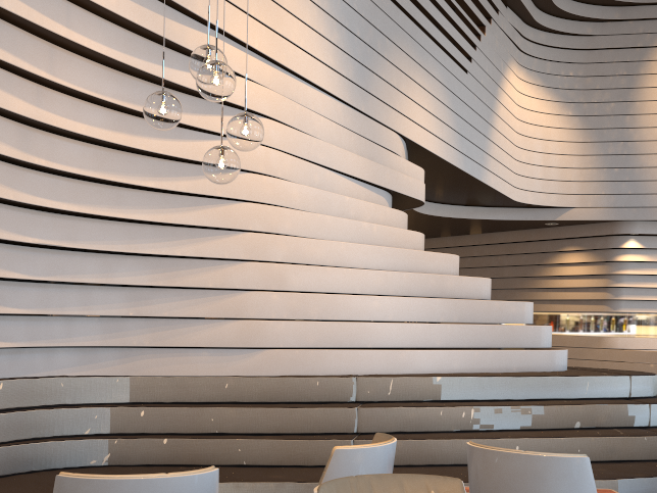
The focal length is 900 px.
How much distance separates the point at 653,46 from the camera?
41.8ft

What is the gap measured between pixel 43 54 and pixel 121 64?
527 millimetres

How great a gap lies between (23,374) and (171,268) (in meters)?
1.04

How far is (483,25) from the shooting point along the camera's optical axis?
10.8 m

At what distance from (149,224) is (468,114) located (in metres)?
5.51

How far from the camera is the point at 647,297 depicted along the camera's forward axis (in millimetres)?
13184

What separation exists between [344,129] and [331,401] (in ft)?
7.18

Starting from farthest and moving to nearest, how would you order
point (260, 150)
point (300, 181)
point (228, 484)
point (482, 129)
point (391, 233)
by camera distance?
point (482, 129) → point (391, 233) → point (300, 181) → point (260, 150) → point (228, 484)

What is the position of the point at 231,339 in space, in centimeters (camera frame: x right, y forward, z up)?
(-60, 549, -57)

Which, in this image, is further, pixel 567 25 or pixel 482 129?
pixel 567 25

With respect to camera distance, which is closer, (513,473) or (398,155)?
(513,473)

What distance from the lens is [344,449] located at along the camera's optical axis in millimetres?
3592

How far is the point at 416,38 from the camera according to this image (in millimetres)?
8394

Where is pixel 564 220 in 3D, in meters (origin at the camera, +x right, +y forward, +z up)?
(3.31, 12.88, 0.34)

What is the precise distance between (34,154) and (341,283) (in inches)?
92.9

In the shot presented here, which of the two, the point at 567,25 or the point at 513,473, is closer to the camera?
the point at 513,473

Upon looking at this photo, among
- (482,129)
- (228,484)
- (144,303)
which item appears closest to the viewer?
(228,484)

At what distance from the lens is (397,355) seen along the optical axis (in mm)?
5989

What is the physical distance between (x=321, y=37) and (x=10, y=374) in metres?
3.17

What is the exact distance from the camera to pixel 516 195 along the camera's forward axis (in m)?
12.2

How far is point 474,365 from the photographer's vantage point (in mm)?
6334

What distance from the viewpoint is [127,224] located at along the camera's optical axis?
5.09 meters

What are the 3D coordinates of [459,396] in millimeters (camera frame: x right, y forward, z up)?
(878, 5982, -1003)
